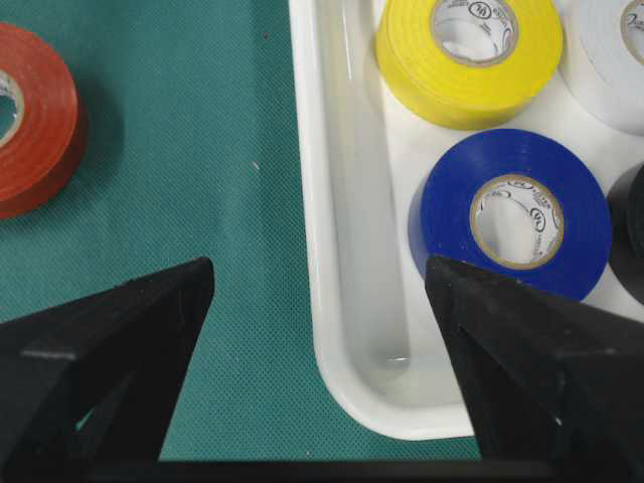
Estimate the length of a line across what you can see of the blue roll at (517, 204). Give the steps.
Physical size ≈ 7.3 cm
Edges: (428, 177), (610, 233)
Size in the image = √((610 - 428)² + (233 - 177)²) = 190 px
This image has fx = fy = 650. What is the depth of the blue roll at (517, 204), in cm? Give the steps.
Depth = focal length × physical size / size in the image = 650 × 7.3 / 190 = 25.0 cm
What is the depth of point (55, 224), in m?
0.246
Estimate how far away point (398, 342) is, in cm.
24.8
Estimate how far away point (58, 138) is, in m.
0.236
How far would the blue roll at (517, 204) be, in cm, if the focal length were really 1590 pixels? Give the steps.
Depth = focal length × physical size / size in the image = 1590 × 7.3 / 190 = 61.1 cm
